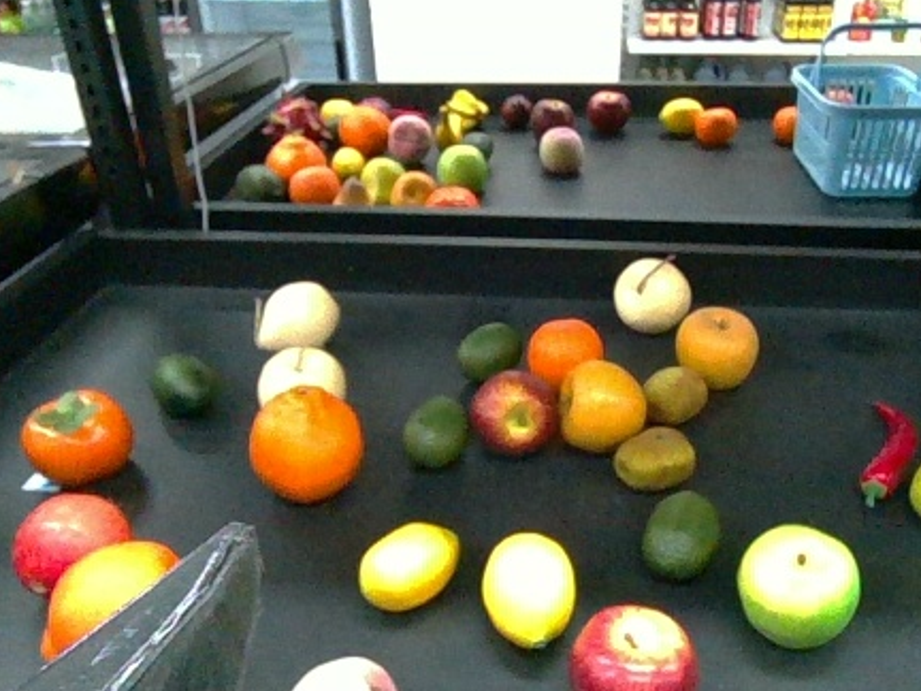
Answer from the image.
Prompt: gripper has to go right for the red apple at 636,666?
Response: yes

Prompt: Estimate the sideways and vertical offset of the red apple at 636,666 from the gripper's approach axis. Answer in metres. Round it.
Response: right: 0.06 m; down: 0.34 m

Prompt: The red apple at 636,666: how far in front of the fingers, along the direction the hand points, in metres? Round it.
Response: around 0.28 m

